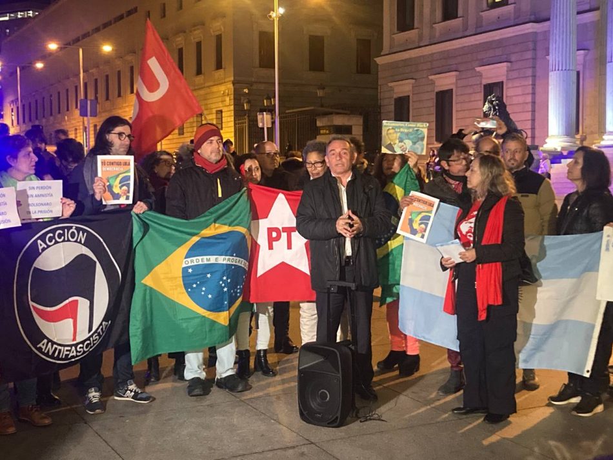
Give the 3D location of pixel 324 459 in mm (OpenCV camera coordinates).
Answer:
(118, 1470, 4992)

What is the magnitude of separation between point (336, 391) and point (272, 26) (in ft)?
136

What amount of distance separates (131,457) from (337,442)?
1.37 metres

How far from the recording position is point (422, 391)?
6.54m

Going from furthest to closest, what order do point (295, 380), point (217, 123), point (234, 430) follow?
point (217, 123)
point (295, 380)
point (234, 430)

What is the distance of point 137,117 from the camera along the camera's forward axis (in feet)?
26.5

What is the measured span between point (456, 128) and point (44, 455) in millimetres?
28730

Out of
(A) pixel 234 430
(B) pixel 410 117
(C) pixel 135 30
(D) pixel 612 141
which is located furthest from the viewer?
(C) pixel 135 30

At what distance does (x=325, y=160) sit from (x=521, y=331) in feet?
7.06

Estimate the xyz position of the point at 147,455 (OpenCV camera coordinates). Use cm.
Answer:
(-103, 146, 503)

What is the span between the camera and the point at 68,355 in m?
5.85

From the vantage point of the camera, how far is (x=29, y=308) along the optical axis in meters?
5.59

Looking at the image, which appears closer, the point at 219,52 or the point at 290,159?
the point at 290,159

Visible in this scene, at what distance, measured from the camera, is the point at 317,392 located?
18.6 ft

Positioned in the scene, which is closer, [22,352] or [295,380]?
[22,352]

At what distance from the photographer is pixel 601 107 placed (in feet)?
88.3

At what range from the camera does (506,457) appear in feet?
16.5

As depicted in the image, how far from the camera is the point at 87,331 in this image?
5977 mm

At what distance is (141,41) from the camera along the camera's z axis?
55.7 metres

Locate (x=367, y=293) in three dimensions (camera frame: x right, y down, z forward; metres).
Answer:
(0.49, 0.51, 6.23)

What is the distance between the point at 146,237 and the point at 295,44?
4168 centimetres

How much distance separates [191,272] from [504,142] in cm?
291

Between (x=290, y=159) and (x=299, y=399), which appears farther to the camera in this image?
(x=290, y=159)
